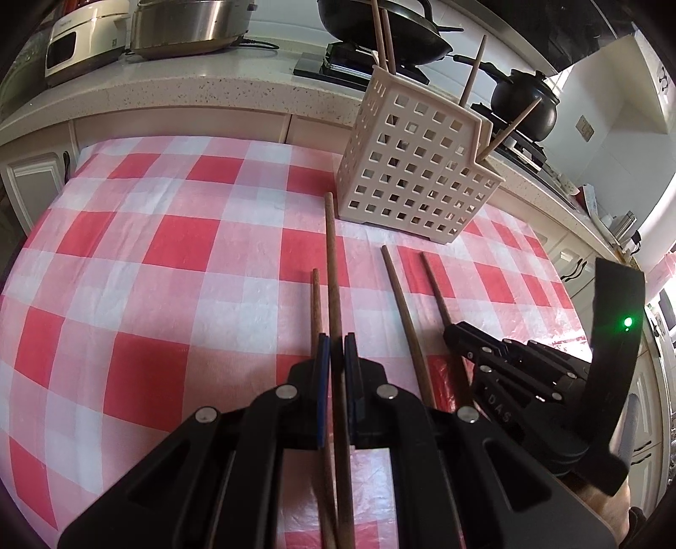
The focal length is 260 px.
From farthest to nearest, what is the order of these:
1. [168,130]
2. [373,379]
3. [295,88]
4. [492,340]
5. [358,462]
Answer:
[168,130], [295,88], [492,340], [358,462], [373,379]

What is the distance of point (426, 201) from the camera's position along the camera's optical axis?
0.776ft

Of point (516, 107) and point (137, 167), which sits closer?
point (137, 167)

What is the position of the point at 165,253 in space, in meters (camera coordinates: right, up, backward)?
(-0.135, 0.020, -0.174)

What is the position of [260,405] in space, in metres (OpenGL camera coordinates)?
(-0.023, -0.039, -0.070)

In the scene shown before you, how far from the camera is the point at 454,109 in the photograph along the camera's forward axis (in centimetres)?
15.7

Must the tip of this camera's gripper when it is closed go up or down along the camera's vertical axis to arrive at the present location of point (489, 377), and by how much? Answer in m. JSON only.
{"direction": "down", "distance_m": 0.022}

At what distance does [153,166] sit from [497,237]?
49.6cm

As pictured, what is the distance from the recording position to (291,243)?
219 mm

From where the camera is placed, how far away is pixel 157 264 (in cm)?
16.6

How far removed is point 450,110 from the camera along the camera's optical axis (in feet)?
0.52

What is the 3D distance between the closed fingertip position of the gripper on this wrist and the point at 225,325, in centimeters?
7.8

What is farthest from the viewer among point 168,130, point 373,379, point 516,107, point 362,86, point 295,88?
point 516,107

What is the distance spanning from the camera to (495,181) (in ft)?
0.69

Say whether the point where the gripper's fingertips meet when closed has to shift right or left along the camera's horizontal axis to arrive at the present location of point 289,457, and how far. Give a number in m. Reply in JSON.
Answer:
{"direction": "left", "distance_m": 0.027}

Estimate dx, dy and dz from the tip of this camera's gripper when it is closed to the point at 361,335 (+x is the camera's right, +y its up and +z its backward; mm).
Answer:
(18, -7, -55)

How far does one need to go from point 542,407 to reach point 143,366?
22.6 centimetres

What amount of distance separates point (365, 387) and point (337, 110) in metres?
0.30

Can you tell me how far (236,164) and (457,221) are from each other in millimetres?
260

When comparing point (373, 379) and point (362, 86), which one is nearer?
point (373, 379)

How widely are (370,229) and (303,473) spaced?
22.3cm

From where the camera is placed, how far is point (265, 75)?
0.811ft

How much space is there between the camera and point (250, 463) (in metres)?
0.05

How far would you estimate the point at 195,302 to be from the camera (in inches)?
6.31

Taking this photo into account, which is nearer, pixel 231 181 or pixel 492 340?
pixel 492 340

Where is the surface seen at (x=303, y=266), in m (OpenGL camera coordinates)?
(-0.026, 0.009, -0.208)
